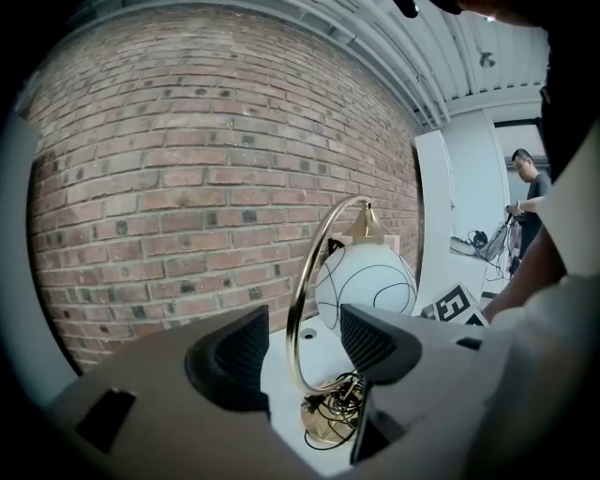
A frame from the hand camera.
Prompt: Check if pixel (316, 315) is closer to camera than pixel (208, 165). (yes/no)
Response: No.

Prompt: Find the distance between pixel (295, 297) and pixel (398, 159). (in inches)
Response: 48.1 in.

Prompt: Who's farther from the camera here, pixel (295, 297) or pixel (396, 204)?
Response: Pixel (396, 204).

Prompt: camera to pixel (227, 293) longer than camera to pixel (398, 159)? (yes/no)
Response: No.

